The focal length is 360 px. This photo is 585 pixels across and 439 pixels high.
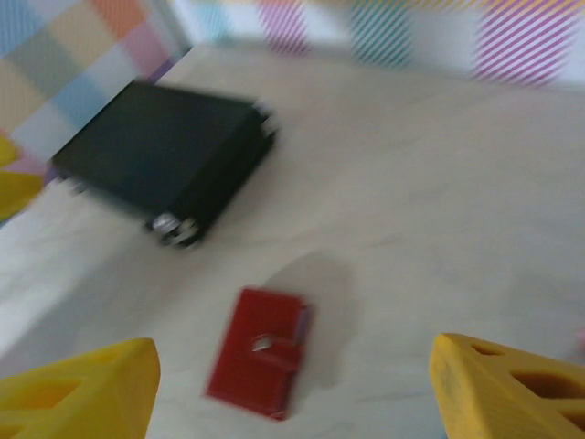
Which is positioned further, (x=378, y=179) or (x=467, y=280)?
(x=378, y=179)

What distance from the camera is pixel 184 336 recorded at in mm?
371

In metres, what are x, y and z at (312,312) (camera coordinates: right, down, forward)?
(0.023, 0.088, 0.344)

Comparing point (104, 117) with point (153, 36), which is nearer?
point (104, 117)

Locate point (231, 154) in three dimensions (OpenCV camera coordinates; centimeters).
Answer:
(-6.9, -8.1, 43.6)

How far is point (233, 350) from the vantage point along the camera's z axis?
32.8 centimetres

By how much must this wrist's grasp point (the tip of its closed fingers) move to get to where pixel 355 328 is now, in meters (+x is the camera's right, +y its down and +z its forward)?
(0.059, 0.062, 0.230)

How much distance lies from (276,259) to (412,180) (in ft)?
0.566

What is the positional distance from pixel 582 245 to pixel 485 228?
74mm

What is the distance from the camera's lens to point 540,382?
0.071 m

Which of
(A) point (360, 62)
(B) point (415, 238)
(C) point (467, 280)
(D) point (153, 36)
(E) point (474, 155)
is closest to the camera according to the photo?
(C) point (467, 280)

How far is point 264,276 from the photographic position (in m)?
0.382

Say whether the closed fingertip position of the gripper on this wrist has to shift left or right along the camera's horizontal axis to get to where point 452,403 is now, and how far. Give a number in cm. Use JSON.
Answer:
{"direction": "right", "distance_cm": 3.6}

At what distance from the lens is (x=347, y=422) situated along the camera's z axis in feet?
0.931

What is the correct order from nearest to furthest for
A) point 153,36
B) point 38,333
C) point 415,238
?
point 415,238, point 38,333, point 153,36

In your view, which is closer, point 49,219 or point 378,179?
point 378,179

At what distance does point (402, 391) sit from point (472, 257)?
13.5 centimetres

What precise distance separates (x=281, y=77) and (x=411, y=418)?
1.667ft

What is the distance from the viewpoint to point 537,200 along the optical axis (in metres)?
0.338

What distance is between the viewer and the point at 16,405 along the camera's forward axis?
2.54 inches

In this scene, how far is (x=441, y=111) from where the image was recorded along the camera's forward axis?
43.9 cm

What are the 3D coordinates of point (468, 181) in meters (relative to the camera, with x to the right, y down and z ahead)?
(0.187, -0.041, 0.372)

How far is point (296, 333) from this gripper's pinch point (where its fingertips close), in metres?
0.239

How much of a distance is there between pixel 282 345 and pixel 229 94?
0.440 meters

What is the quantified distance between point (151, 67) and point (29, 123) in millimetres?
270

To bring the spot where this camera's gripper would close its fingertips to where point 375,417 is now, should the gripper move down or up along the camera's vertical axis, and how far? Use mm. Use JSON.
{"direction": "down", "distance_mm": 119}

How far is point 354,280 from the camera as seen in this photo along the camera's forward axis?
0.350m
